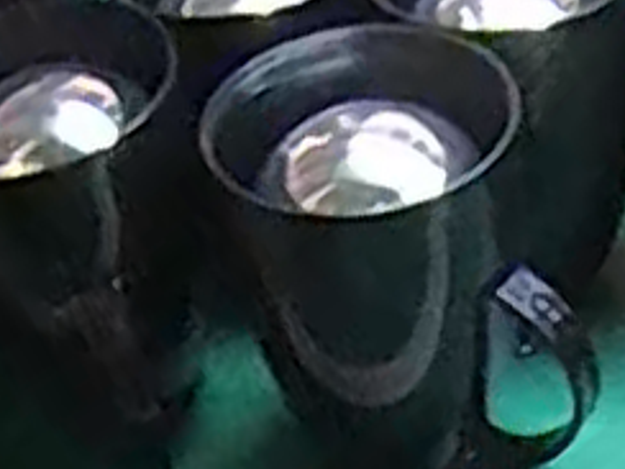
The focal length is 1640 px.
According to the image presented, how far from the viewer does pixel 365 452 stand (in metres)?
0.76

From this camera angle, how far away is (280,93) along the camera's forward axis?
0.71 metres

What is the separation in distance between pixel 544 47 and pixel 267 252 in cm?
15.8

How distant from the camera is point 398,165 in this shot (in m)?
0.70

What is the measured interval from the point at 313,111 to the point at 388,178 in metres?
0.04

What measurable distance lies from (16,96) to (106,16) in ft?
0.26

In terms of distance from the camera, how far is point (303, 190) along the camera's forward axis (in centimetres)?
68.4

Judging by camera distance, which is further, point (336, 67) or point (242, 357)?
point (242, 357)

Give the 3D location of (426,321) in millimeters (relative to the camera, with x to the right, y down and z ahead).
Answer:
(50, 38, 719)

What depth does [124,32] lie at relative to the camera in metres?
0.81

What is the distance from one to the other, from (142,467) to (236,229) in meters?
0.16

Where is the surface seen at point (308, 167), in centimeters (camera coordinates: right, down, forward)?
(-0.2, -2.8, 68.2)

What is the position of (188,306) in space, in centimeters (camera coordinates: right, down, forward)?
(-6.0, 3.4, 79.1)

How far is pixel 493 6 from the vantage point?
77.1 cm

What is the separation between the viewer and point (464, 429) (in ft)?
2.49

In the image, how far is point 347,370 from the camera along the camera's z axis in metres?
0.75

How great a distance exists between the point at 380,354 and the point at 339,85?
0.12 metres

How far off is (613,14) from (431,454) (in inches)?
8.60

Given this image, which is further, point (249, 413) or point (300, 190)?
point (249, 413)

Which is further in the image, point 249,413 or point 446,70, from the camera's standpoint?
point 249,413

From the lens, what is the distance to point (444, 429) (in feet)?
2.49
